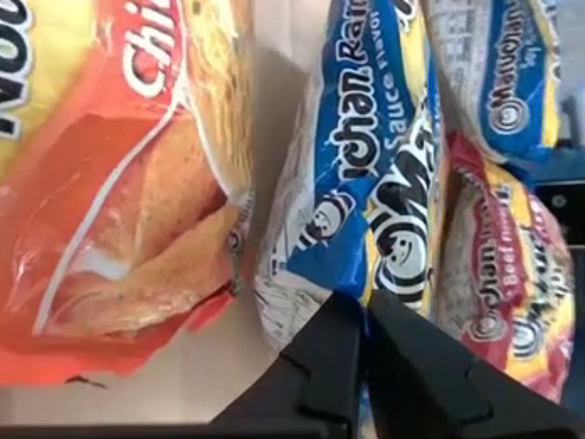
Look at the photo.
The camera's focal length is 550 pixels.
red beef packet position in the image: (506, 276)
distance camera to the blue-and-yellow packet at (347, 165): 12.3cm
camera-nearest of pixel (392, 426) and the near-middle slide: No near-middle slide in this image
